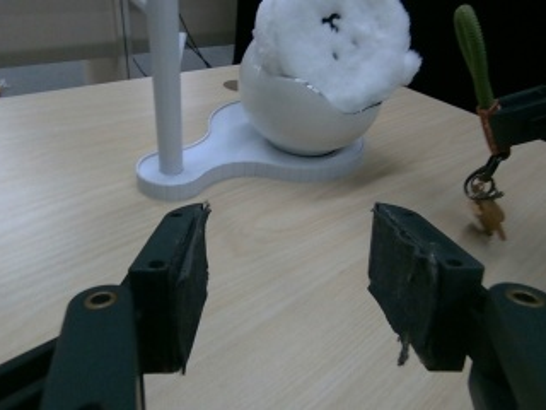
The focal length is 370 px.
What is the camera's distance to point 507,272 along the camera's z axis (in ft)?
0.918

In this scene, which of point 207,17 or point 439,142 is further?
point 207,17

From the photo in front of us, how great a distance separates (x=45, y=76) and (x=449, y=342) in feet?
7.966

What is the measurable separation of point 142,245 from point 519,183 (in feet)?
1.247

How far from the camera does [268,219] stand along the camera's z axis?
293 millimetres

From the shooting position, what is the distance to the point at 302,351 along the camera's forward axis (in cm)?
20.4

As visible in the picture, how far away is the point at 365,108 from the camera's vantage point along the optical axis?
319 millimetres

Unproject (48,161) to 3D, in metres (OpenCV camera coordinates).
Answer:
(-0.197, -0.038, 0.317)

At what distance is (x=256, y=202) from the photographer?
309 millimetres

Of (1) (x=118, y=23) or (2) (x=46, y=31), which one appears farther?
(1) (x=118, y=23)

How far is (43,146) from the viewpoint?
1.104 ft

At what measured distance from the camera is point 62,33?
138.6 cm

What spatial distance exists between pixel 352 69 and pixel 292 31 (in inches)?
2.51

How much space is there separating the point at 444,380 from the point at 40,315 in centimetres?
22.4

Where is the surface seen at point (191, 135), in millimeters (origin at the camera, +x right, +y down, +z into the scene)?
(-86, -73, 388)

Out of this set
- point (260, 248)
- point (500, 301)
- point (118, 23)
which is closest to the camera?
point (500, 301)

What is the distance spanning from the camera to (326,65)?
0.308 meters
